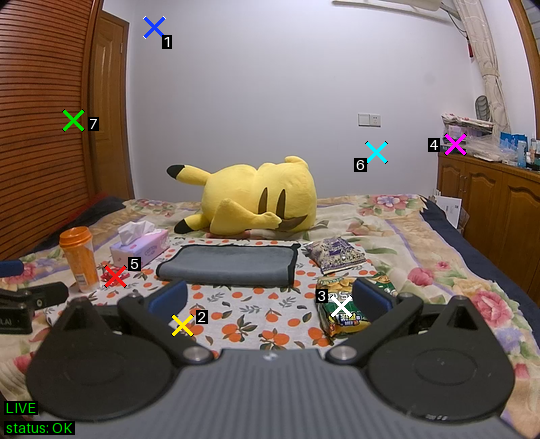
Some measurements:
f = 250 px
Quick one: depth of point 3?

About 0.36 meters.

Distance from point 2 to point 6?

About 1.74 meters.

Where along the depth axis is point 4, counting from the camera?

About 1.36 meters.

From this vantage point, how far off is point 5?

About 0.49 meters.

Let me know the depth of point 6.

About 1.69 meters.

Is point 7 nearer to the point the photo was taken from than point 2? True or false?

False.

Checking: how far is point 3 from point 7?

About 1.22 meters.

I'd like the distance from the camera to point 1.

About 1.53 meters.

